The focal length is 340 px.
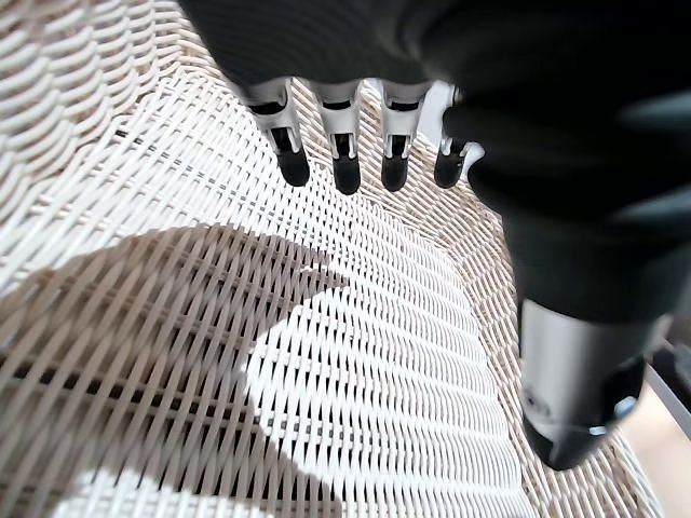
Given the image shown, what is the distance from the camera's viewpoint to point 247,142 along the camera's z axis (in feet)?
0.731

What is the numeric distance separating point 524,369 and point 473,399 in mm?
182

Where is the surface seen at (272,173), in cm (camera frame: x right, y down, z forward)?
(-5.4, -7.0, 22.6)

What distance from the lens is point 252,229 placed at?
18.7 cm

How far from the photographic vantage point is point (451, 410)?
216 millimetres

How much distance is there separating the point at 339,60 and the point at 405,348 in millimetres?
179

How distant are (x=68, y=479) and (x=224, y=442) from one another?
4.4 centimetres

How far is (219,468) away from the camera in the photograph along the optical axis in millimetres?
117

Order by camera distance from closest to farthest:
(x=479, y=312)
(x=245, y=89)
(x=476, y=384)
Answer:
(x=245, y=89) → (x=476, y=384) → (x=479, y=312)

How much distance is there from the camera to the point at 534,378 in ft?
0.237

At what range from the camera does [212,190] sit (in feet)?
0.597

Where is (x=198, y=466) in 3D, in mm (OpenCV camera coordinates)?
(-52, 64, 114)

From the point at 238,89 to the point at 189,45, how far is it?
0.545ft

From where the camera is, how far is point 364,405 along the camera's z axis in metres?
0.174

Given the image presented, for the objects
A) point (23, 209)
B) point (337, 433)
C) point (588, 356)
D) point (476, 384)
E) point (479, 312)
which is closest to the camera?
point (588, 356)

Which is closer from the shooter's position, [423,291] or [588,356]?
[588,356]

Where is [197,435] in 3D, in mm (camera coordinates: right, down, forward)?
(-54, 55, 117)

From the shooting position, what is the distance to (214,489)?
0.113 m

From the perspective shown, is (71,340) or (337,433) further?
(337,433)

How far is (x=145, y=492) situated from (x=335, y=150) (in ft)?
0.437

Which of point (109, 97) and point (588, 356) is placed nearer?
point (588, 356)

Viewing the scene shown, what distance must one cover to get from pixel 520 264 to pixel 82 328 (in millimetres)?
131

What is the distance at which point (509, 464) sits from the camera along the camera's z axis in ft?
0.733
